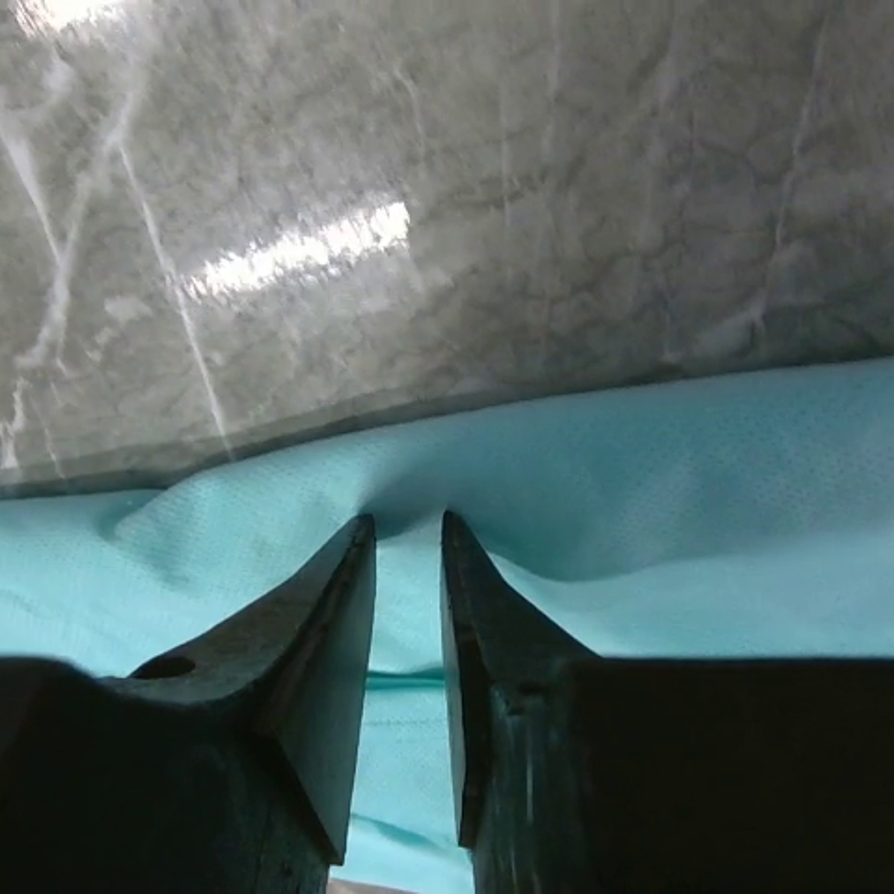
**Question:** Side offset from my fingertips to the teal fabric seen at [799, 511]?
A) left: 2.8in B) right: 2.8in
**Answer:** B)

